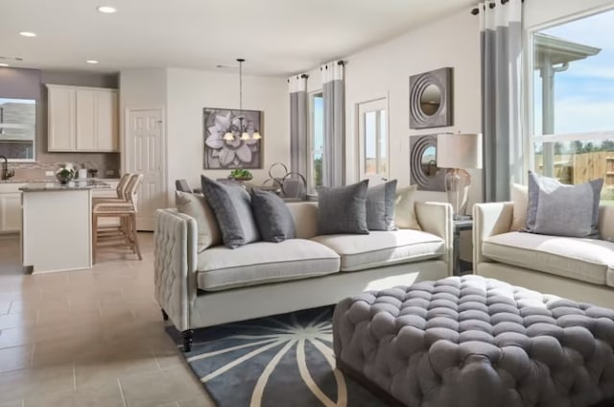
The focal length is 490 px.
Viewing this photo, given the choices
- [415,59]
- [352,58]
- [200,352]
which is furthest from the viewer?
[352,58]

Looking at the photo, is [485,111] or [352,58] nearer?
[485,111]

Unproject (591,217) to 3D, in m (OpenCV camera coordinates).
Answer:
(2.04, 0.10, 3.51)

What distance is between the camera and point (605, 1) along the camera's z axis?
3.90 metres

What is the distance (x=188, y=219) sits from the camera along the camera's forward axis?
288cm

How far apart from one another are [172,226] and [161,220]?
13.2 inches

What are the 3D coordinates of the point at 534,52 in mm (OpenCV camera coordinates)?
(2109, -1399, 4520)

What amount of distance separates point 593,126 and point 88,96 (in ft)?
24.2

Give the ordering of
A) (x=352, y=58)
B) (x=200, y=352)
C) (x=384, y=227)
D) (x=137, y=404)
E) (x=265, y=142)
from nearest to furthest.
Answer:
1. (x=137, y=404)
2. (x=200, y=352)
3. (x=384, y=227)
4. (x=352, y=58)
5. (x=265, y=142)

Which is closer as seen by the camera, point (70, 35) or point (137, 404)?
point (137, 404)

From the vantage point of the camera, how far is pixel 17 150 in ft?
25.9

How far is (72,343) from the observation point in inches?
117

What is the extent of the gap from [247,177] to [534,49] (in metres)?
4.71

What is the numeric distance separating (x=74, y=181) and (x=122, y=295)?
118 inches

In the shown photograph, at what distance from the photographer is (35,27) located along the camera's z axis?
5.64m

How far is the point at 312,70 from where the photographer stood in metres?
8.18

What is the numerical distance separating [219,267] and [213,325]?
0.40 m

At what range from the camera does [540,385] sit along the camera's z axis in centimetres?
173

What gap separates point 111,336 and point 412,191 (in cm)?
259

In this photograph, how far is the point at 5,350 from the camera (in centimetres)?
284

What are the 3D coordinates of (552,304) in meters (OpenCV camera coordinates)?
(1.13, 0.47, 2.26)

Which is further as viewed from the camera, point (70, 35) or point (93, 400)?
point (70, 35)

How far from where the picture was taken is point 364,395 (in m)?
2.25
